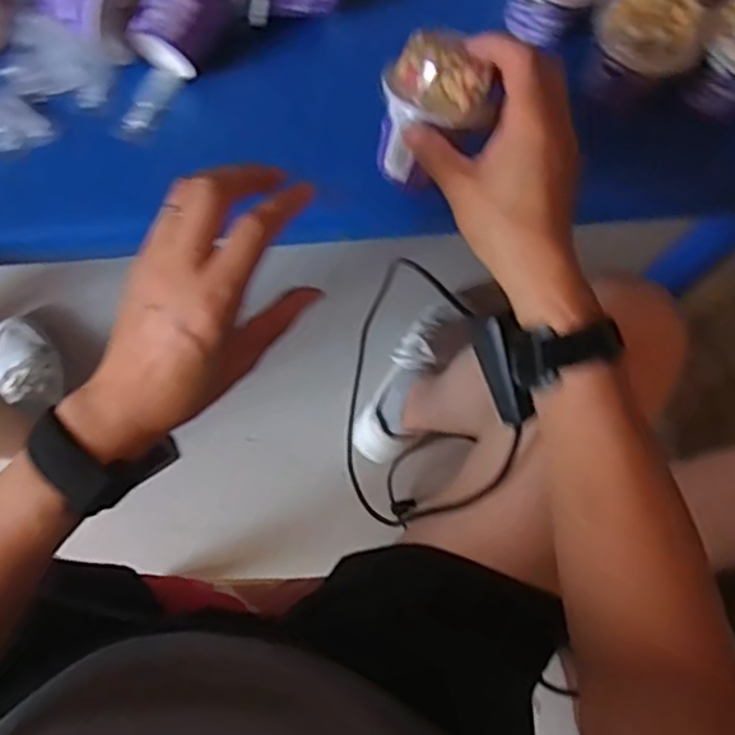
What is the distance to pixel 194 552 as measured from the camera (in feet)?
3.066

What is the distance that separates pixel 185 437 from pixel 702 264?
2.189ft

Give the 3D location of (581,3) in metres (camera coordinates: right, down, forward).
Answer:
(0.145, -0.249, 0.512)

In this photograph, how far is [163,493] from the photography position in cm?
94.4

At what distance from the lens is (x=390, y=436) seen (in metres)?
0.875

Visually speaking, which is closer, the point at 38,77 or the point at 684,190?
the point at 38,77

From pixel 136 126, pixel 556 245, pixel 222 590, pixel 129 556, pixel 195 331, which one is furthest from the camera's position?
pixel 129 556

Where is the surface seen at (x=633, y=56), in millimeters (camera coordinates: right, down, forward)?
(178, -209, 505)

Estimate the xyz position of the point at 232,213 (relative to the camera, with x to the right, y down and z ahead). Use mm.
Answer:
(-66, -74, 346)

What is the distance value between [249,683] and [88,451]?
6.78 inches

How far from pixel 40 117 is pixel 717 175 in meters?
0.549

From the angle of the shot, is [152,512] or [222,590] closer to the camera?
[222,590]

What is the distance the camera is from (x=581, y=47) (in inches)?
21.89

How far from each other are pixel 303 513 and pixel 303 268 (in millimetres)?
323

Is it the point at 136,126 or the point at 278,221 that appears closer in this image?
the point at 278,221

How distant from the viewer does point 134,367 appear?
1.162 feet

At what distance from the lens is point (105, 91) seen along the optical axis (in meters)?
0.522

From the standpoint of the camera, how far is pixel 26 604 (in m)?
0.377

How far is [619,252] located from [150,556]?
2.422 feet

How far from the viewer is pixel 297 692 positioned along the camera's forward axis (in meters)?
0.414

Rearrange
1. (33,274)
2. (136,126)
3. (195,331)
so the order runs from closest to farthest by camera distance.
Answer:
(195,331) → (136,126) → (33,274)

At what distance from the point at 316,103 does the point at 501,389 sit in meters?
0.305

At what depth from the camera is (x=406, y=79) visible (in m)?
0.433
